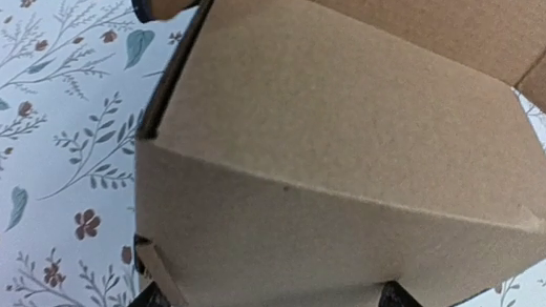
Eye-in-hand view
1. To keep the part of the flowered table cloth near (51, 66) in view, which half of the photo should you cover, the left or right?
right
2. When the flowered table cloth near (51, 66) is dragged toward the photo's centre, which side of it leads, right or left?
right
